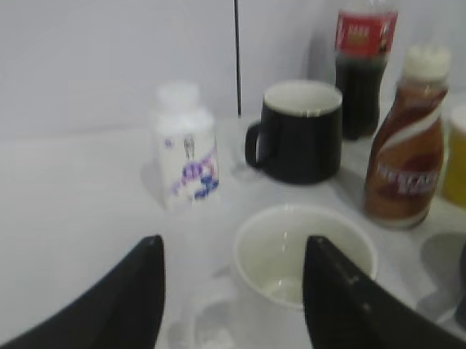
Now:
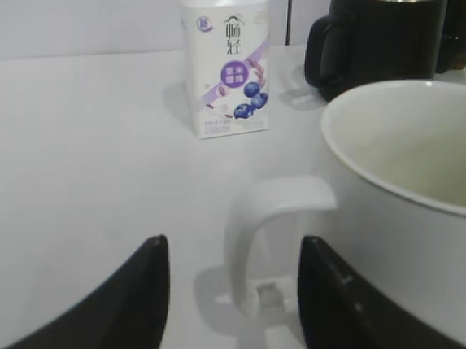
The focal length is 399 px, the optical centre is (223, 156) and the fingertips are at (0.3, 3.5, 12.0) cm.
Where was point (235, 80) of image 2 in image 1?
[193, 174]
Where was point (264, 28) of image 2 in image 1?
[211, 140]
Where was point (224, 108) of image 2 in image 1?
[187, 194]
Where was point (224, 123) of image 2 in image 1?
[187, 202]
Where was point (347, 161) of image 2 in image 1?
[242, 273]
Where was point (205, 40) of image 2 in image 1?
[170, 153]
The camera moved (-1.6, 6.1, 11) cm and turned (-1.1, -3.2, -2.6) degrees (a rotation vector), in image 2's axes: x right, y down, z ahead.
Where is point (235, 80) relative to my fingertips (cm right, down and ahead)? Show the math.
Same point in image 1: (193, 174)
Lens distortion: small
With the camera's turn undone = (193, 174) rotated by (1.1, 3.2, 2.6) degrees = (215, 165)
Parallax in y = 165 − 80 = 85 px
Pixels from centre = 165 − 156 = 9 px
Depth = (focal length × move down − pixels from centre × move ahead) ÷ parallax = (399 × 6.1 − 9 × 11) ÷ 85 = (2433.9 − 99) ÷ 85 = 2334.9 ÷ 85 = 27.5 cm
Right of the camera = (x − centre x) × depth ÷ focal length = (235 − 223) × 27.5 ÷ 399 = 0.8 cm
Down from the camera = (y − centre y) × depth ÷ focal length = (80 − 156) × 27.5 ÷ 399 = -5.2 cm
From the fingertips = (right, down, depth) − fingertips = (0.8, -5.2, 27.5) − (0.3, 3.5, 12.0) = (0.5, -8.7, 15.5) cm
Would closing now pinch that exact spot? no
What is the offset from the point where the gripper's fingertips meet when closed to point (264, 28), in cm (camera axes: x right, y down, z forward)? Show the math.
Same point in image 1: (211, 140)
Lens distortion: small
With the camera's turn undone = (211, 140) rotated by (1.1, 3.2, 2.6) degrees = (234, 132)
Parallax in y = 132 − 28 = 104 px
Pixels from centre = 132 − 156 = -24 px
Depth = (focal length × move down − pixels from centre × move ahead) ÷ parallax = (399 × 6.1 − (-24) × 11) ÷ 104 = (2433.9 − (-264)) ÷ 104 = 2697.9 ÷ 104 = 25.9 cm
Right of the camera = (x − centre x) × depth ÷ focal length = (264 − 223) × 25.9 ÷ 399 = 2.7 cm
Down from the camera = (y − centre y) × depth ÷ focal length = (28 − 156) × 25.9 ÷ 399 = -8.3 cm
From the fingertips = (right, down, depth) − fingertips = (2.7, -8.3, 25.9) − (0.3, 3.5, 12.0) = (2.4, -11.8, 13.9) cm
Would closing now pinch that exact spot? no
